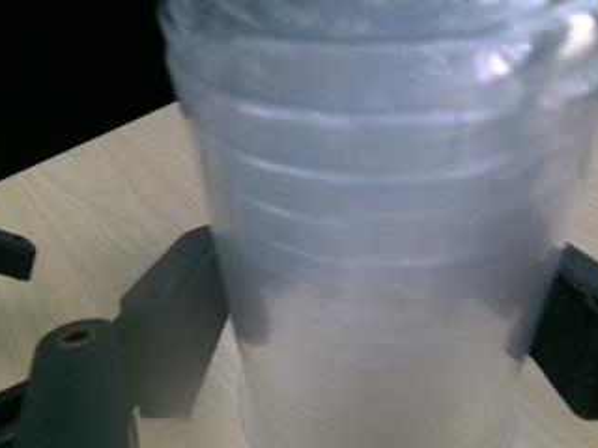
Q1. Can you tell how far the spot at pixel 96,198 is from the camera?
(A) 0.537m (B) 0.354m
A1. (B)

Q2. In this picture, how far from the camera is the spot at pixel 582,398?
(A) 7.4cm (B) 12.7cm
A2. (A)

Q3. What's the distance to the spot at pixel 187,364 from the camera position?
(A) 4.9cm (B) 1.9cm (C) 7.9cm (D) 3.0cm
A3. (C)

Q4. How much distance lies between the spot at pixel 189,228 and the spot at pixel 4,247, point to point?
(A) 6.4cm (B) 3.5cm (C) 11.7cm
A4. (C)

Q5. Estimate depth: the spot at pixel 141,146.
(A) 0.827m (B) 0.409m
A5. (B)

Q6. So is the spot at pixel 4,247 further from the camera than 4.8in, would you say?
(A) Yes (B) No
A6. (A)

